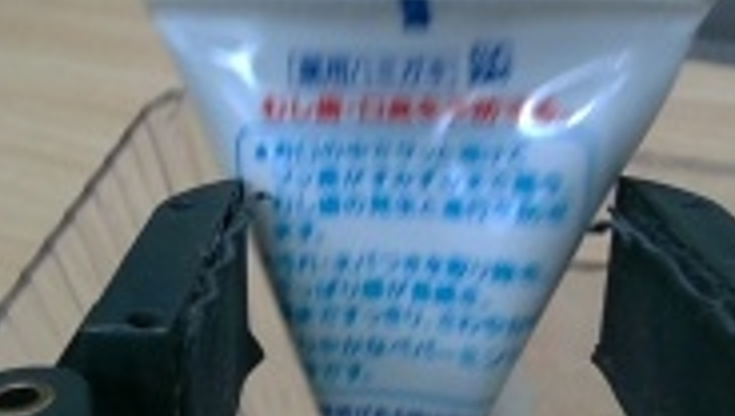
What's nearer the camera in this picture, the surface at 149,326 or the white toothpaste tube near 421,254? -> The surface at 149,326
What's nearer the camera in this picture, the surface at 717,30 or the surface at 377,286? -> The surface at 377,286
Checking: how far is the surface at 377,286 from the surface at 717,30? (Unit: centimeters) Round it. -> 157 centimeters
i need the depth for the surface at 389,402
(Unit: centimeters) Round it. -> 10 centimeters
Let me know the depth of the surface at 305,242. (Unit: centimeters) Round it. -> 10 centimeters
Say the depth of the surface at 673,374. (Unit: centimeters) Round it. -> 8 centimeters
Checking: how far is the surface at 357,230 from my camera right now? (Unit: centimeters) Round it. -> 9 centimeters
